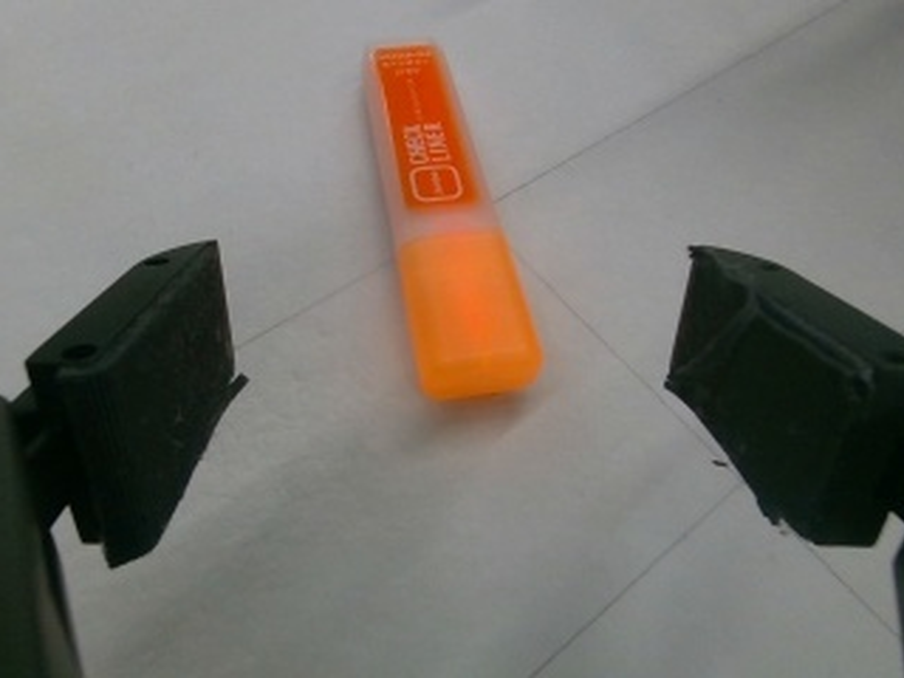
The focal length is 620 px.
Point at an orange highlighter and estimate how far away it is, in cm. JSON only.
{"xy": [476, 346], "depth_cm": 12.7}
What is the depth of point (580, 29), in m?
0.209
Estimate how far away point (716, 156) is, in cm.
18.1
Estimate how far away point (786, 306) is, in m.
0.068
